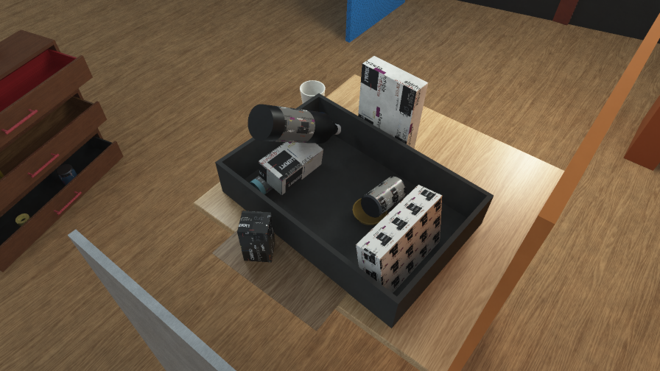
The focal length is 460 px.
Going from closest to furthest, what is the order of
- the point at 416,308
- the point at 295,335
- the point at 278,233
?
1. the point at 416,308
2. the point at 278,233
3. the point at 295,335

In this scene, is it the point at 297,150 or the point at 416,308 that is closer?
the point at 416,308

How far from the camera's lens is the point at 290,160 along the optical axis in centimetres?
123.0

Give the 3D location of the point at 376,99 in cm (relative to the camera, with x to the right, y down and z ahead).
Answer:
(13.1, -24.2, 129.4)

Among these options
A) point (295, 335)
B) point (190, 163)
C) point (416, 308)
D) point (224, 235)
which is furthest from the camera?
point (190, 163)

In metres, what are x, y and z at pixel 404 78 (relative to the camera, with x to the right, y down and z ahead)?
(0.196, -0.281, 1.212)

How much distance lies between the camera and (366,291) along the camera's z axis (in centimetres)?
103.0

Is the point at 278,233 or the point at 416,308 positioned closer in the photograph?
the point at 416,308

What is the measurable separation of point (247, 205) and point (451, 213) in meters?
0.557

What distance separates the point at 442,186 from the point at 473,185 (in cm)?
9.6

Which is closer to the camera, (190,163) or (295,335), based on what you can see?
(295,335)

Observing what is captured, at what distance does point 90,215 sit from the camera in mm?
2250

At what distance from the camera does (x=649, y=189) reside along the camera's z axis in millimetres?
2405

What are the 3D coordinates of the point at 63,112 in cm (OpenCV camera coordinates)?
(-131.7, -36.2, 228.4)

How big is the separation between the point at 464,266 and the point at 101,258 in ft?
2.751

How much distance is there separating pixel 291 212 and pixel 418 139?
48.7cm

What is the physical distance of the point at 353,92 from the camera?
1.612 m

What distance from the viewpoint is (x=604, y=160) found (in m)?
2.542

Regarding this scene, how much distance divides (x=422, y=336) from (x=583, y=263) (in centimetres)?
142.7

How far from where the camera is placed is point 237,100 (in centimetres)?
283.9

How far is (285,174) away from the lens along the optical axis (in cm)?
120.3

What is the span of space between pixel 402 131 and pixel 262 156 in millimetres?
408

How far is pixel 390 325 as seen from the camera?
104.3 centimetres
